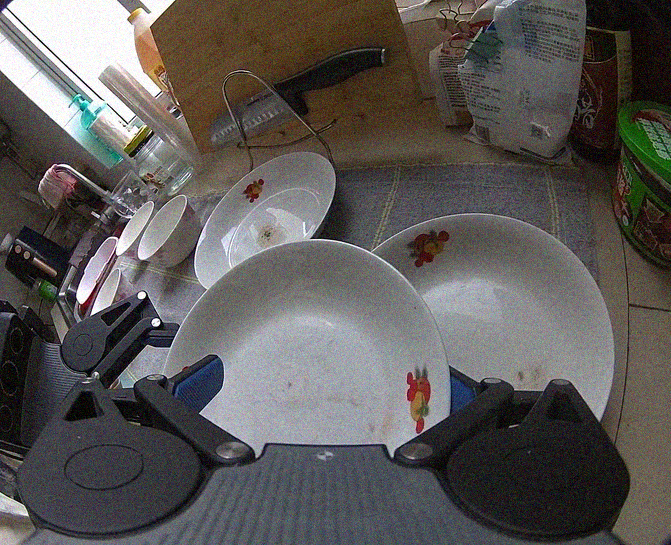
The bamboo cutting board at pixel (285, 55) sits 25.7 centimetres from the camera.
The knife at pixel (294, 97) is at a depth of 27.5 centimetres.
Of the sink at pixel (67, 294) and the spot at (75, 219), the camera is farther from the spot at (75, 219).
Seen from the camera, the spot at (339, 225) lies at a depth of 28.3 centimetres.
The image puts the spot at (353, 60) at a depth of 21.4 centimetres.
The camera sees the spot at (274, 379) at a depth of 16.3 centimetres.
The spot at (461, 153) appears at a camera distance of 25.3 centimetres.
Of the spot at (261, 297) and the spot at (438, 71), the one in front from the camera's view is the spot at (261, 297).
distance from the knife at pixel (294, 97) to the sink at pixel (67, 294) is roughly 113.4 centimetres
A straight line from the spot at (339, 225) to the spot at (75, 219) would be 137.4 centimetres long.
